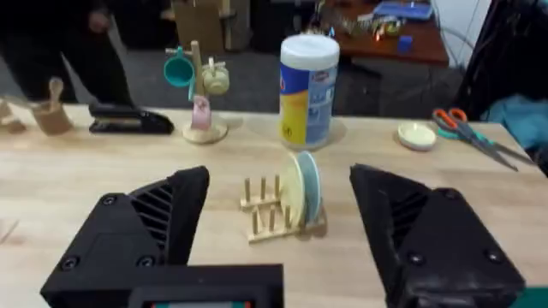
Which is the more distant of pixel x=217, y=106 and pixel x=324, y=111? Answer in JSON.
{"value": "pixel x=217, y=106"}
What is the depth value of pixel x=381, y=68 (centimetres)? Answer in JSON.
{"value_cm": 299.6}
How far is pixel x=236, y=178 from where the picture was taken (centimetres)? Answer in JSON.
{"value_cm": 60.0}
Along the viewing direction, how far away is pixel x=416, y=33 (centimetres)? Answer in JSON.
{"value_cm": 153.9}
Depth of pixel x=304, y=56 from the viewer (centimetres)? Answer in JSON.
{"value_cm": 53.1}
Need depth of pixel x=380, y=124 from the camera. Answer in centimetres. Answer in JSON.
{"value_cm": 74.8}
